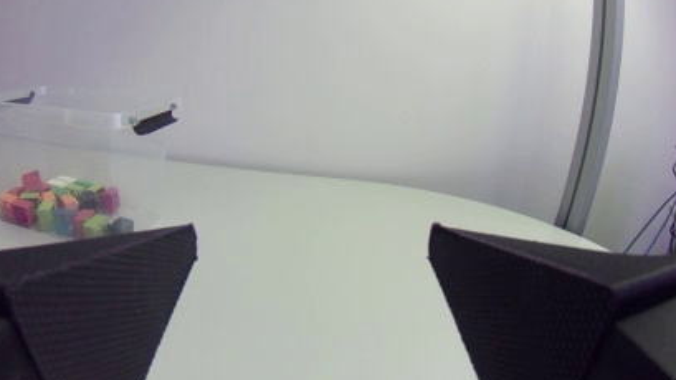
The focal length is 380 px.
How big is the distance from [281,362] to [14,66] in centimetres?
98.0

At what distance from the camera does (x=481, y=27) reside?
0.740 m

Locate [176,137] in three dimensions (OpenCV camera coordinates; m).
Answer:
(-0.358, -0.109, 0.773)

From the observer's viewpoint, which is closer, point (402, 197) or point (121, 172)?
point (121, 172)

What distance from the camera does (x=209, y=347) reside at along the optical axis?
0.303 m

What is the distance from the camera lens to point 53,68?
0.686 metres

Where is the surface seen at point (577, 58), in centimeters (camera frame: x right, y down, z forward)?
(62.2, -31.0, 77.9)

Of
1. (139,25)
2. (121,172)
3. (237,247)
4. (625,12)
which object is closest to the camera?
(121,172)

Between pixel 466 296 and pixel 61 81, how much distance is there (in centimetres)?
96.6

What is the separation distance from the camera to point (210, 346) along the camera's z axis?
305mm

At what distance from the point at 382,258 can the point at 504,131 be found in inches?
20.36

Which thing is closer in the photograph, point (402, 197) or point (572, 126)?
point (402, 197)

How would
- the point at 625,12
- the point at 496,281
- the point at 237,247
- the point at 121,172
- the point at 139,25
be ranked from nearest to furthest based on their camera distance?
the point at 496,281, the point at 121,172, the point at 237,247, the point at 139,25, the point at 625,12

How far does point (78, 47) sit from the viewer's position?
67.7 centimetres

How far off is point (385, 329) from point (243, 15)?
0.646 m

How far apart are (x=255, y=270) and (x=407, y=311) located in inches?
7.17

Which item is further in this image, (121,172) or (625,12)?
(625,12)

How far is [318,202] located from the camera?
0.670 metres

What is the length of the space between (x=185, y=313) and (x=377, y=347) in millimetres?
188

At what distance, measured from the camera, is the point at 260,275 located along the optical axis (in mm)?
430

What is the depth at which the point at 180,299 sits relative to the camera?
358 millimetres

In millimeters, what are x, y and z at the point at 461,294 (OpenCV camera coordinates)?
(31, 27, 88)

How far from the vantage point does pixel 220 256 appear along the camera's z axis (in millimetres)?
452
